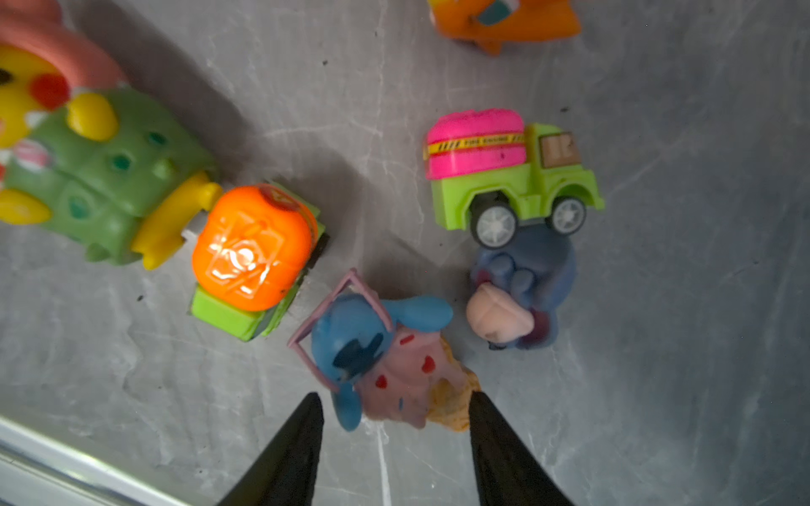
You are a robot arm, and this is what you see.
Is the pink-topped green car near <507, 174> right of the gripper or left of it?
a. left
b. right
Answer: b. right
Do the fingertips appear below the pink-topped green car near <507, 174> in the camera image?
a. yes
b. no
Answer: a. yes
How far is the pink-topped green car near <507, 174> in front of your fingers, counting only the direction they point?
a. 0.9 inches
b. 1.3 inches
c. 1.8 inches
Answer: a. 0.9 inches
